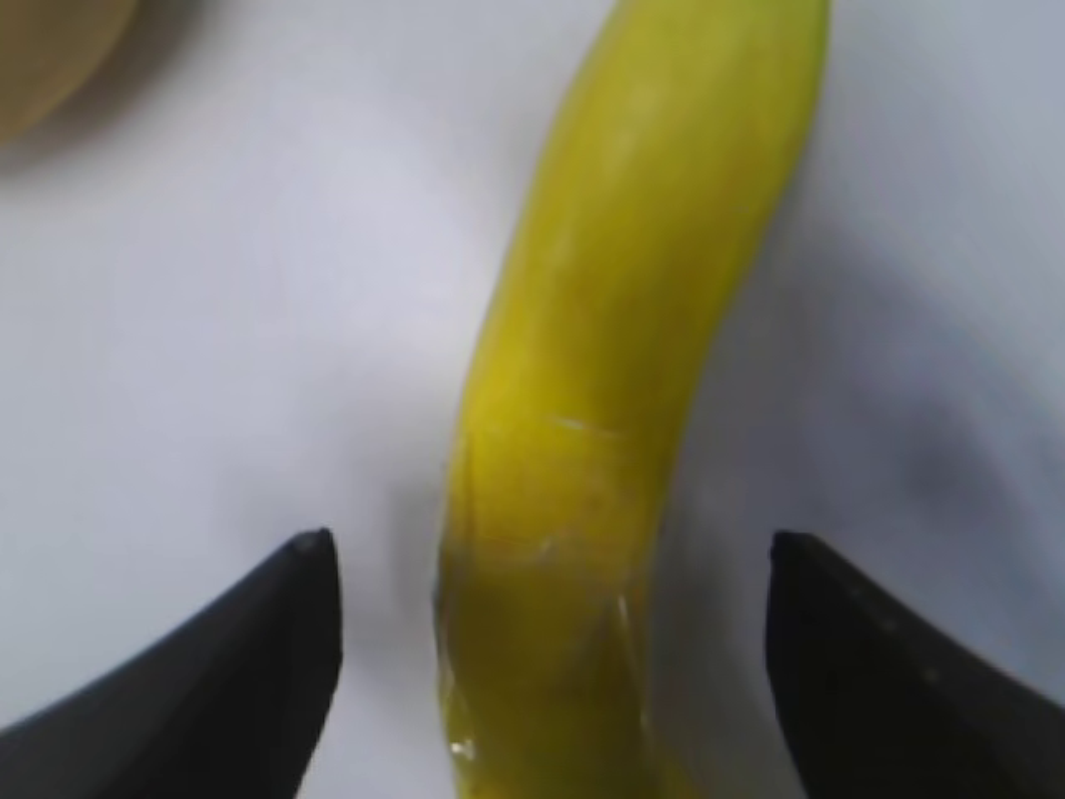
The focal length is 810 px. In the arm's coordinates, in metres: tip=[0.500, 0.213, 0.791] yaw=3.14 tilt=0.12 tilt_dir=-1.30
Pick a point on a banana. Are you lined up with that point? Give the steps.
Banana: at (674, 145)
Where the gripper would land: (552, 597)
Error right in the image ≈ 0.015 m
Error up in the image ≈ 0.064 m
Image right, in the arm's axes = (cos(yaw), sin(yaw)) = (cos(3.14), sin(3.14)) = (-1.000, 0.002)
Image up, in the arm's axes = (-sin(yaw), cos(yaw)) = (-0.002, -1.000)
Move = error right × image right + error up × image up = 0.015 × (-1.000, 0.002) + 0.064 × (-0.002, -1.000) = (-0.015, -0.064) m
New position = tip + move = (0.500, 0.213) + (-0.015, -0.064) = (0.485, 0.149) m
Length of the move = √((-0.015)² + (-0.064)²) = 0.066 m
Lined up (within 0.02 m)? 0.066 ≥ 0.02, so no
